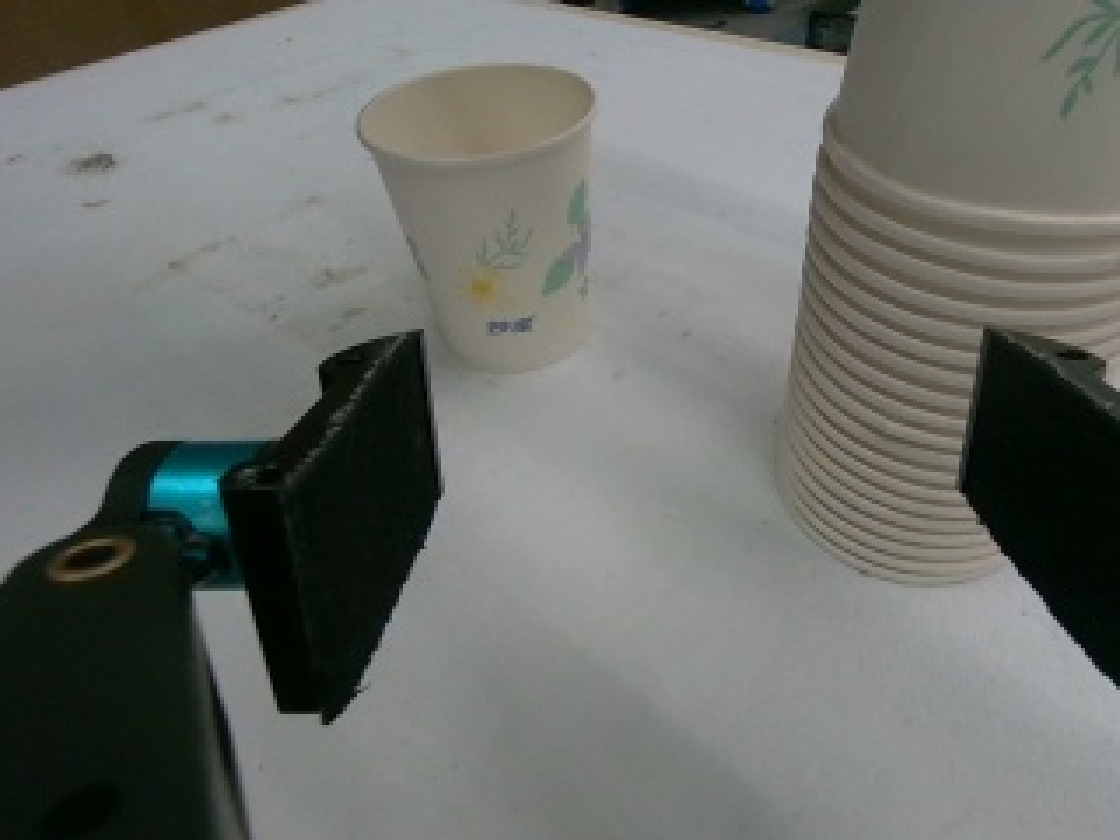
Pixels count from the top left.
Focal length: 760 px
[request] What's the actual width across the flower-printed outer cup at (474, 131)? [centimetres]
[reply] 5.6 centimetres
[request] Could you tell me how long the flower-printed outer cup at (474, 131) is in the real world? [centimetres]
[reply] 9.7 centimetres
